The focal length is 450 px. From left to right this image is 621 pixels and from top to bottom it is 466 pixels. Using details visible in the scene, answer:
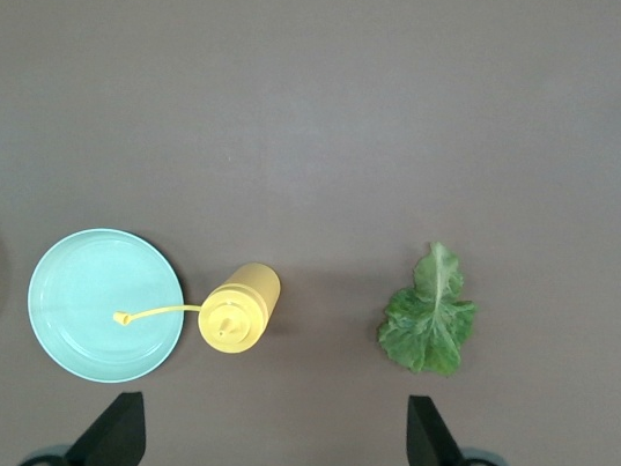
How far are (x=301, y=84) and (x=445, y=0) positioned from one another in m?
0.202

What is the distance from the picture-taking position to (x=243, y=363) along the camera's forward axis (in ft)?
1.927

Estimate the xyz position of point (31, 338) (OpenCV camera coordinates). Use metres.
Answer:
(-0.372, 0.140, 0.588)

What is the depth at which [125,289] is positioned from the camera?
1.883 ft

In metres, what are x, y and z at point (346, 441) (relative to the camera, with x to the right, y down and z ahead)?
(0.048, 0.281, 0.594)

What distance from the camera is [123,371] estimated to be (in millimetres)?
572

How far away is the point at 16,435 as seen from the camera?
60.0 centimetres

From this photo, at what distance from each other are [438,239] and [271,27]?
0.337 m

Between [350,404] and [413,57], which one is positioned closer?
[413,57]

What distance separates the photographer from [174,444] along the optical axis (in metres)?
0.598

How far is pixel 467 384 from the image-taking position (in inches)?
23.05

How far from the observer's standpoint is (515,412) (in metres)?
0.587

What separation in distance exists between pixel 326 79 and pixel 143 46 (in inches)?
9.04

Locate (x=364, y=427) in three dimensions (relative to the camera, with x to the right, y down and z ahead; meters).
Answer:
(0.073, 0.261, 0.593)

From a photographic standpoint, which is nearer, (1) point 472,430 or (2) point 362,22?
(2) point 362,22

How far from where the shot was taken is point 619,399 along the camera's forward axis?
1.914 feet

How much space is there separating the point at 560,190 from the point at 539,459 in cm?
36.2

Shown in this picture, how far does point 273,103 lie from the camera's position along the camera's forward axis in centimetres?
55.9

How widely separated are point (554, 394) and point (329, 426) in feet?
0.993

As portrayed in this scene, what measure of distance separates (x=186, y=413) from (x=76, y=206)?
0.308 m
